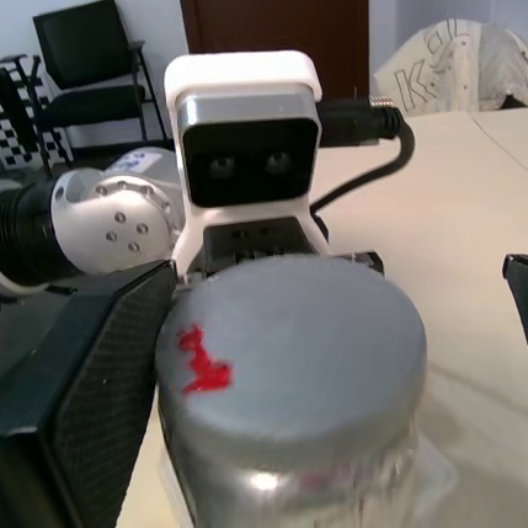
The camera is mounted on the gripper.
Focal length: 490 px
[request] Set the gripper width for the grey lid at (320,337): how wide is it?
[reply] about 4.6cm
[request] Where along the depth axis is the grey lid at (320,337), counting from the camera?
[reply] about 8.3cm
